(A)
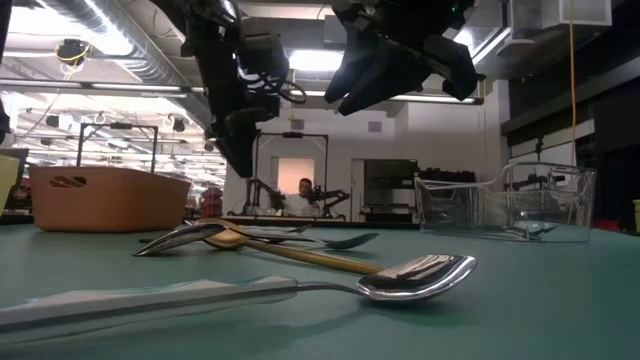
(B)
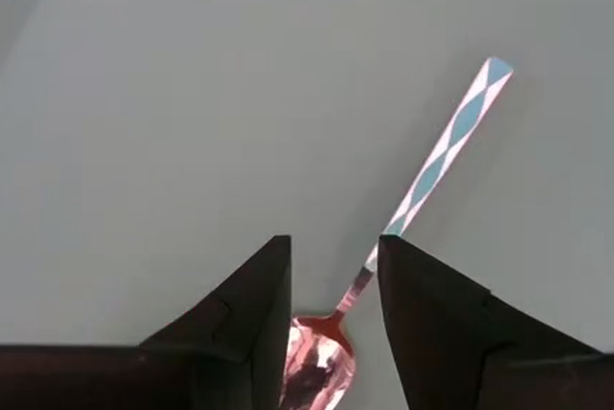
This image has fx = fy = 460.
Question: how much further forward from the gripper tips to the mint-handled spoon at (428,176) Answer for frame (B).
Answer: 9.5 cm

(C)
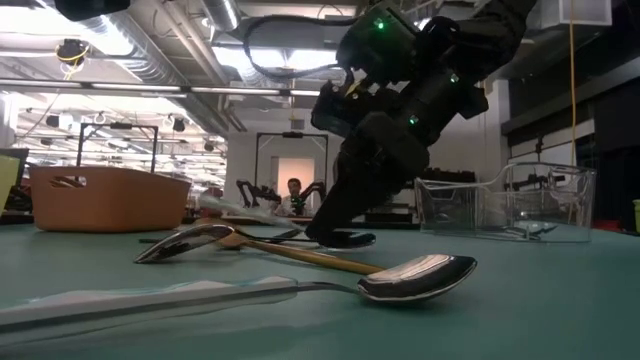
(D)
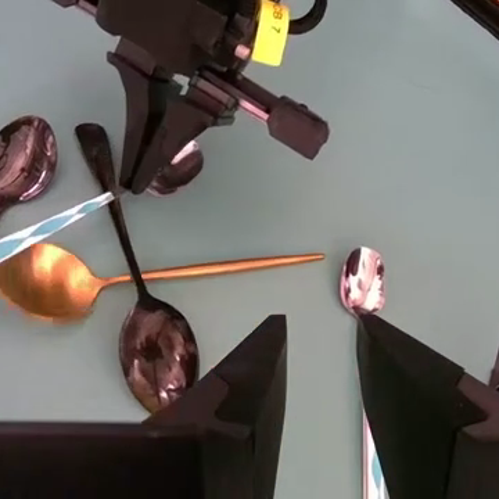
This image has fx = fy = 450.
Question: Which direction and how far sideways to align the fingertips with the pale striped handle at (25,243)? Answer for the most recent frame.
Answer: 15.2 cm left

